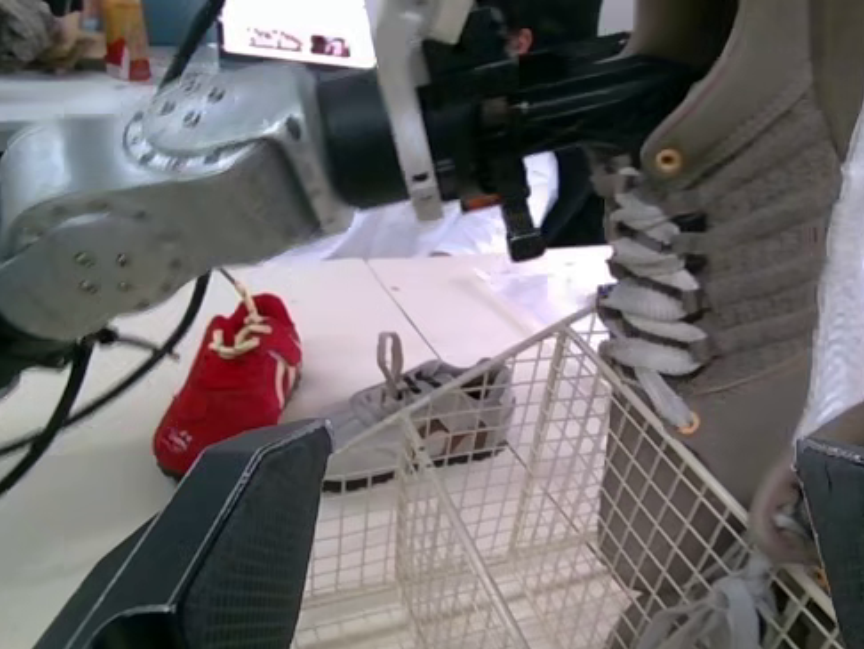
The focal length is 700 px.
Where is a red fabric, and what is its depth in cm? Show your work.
Pixel: (228, 395)
Endpoints: (191, 369), (280, 414)
Span in the image = √((280 − 191)² + (414 − 369)²) = 100 px
Real span ≈ 6.1 cm
Distance = focal length × real span / span in the image = 700 × 6.1 / 100 = 42.7 cm
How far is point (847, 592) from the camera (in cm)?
8.7
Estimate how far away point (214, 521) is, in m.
0.07
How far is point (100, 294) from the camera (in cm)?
23.7
